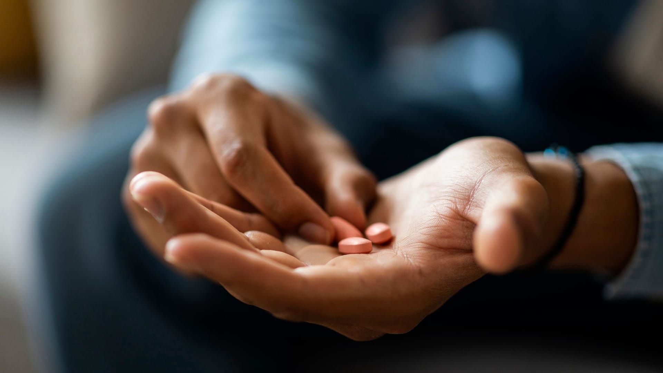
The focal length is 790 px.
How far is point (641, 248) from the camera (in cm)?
38.5
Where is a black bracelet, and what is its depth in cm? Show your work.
Position in the image: (575, 208)
Edge pixels: (544, 269), (573, 153)
Apparent size = √((573 − 544)² + (269 − 153)²) = 120 px
Real size ≈ 5.8 cm
Depth = focal length × real size ÷ apparent size = 790 × 5.8 ÷ 120 = 38.2 cm
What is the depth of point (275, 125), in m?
0.424
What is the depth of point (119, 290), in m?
0.495
